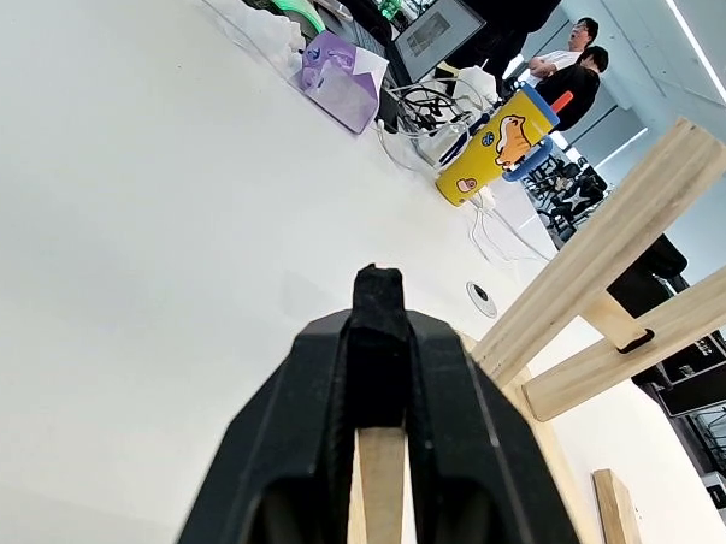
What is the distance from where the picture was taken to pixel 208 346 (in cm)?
19.2

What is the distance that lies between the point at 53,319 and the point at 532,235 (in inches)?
40.79

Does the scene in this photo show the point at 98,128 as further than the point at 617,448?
No

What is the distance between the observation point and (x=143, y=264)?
199mm

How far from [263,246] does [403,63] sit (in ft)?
3.03

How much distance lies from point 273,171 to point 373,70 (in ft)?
0.94

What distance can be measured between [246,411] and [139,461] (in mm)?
115

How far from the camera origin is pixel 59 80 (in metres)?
0.24

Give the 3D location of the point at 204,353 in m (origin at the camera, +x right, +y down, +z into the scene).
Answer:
(-0.082, 0.042, 0.188)

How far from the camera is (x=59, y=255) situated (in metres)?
0.17

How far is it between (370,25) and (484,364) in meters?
1.18

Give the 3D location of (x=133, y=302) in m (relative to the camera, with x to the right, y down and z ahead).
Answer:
(-0.112, 0.015, 0.181)

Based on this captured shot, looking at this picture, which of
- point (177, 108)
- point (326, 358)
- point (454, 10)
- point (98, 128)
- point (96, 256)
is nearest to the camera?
point (326, 358)

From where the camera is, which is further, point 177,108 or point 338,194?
point 338,194

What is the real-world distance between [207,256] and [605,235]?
9.59 inches

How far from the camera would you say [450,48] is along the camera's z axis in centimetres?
88.3

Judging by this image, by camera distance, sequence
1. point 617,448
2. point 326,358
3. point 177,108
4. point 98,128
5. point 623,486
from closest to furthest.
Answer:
point 326,358, point 98,128, point 177,108, point 623,486, point 617,448

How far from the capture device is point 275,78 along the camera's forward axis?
0.48 m

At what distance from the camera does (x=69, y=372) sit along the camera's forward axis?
14.6 cm

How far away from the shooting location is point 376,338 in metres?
0.07

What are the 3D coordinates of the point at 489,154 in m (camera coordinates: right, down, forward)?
(0.215, -0.198, 0.626)

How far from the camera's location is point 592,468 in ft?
1.27

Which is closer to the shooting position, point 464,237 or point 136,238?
point 136,238
